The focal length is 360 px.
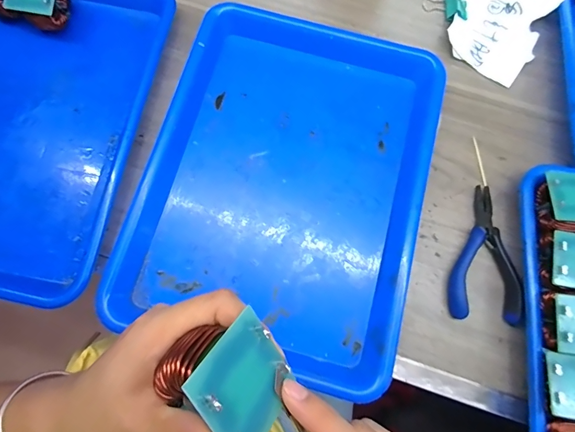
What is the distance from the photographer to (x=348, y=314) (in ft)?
1.087

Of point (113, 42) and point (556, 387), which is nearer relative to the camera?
point (556, 387)

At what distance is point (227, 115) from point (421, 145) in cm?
19.6

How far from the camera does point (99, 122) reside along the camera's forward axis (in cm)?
36.3

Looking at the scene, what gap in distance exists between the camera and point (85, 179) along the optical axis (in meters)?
0.347

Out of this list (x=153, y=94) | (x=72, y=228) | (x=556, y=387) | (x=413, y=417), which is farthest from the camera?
(x=413, y=417)

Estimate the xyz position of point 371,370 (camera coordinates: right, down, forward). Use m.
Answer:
(0.069, 0.127, 0.306)

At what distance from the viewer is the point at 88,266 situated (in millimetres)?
308

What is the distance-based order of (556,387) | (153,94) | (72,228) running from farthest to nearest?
(153,94) → (72,228) → (556,387)

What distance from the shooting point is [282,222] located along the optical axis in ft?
1.140

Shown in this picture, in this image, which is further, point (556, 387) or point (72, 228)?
point (72, 228)

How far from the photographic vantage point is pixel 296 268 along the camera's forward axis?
1.114 feet

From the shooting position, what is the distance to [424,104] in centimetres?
36.0

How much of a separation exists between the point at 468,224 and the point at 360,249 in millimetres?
109

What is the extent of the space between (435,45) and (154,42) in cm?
30.8

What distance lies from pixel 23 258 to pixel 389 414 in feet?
1.594

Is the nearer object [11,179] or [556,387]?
[556,387]

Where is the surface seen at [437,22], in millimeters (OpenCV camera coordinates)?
(172, -222, 412)

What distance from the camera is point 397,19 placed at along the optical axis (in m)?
0.416

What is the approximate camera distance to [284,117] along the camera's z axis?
0.373 meters

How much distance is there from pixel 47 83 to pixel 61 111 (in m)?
0.038

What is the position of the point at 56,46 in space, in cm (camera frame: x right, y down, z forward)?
(-24.9, -18.2, 37.9)

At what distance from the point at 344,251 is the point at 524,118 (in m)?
0.239
